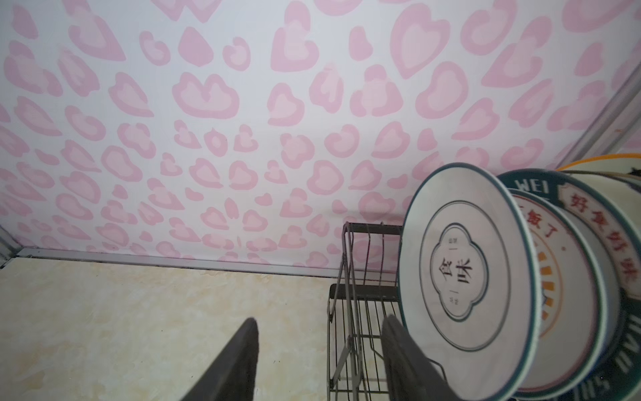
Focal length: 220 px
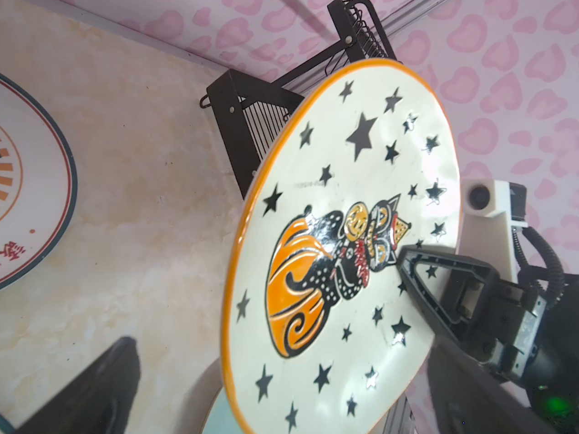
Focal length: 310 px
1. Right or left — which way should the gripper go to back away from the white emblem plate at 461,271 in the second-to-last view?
Left
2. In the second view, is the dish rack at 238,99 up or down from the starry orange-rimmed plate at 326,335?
Up
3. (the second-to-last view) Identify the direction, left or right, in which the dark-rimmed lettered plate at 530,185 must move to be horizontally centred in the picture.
Left
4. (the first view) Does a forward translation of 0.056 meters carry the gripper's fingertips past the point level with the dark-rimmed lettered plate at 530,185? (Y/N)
N
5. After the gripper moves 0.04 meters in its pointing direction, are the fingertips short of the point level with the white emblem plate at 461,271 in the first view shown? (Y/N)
Y
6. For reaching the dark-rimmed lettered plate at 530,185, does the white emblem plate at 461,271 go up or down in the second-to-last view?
Up
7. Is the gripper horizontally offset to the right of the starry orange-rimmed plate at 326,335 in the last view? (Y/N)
N
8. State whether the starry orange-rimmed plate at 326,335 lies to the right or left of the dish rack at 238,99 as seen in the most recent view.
Right
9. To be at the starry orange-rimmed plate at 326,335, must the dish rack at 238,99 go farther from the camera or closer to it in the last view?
Closer
